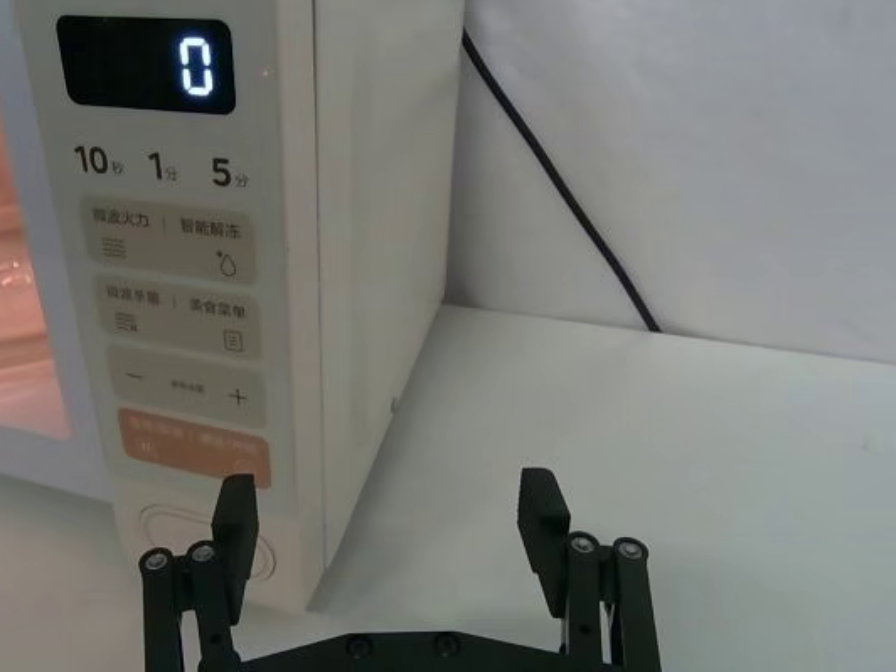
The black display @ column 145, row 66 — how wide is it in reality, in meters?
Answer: 0.024
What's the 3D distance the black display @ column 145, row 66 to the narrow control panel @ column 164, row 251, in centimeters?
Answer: 5.4
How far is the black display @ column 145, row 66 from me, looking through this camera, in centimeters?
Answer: 17.7
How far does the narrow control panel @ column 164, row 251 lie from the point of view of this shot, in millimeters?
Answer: 201
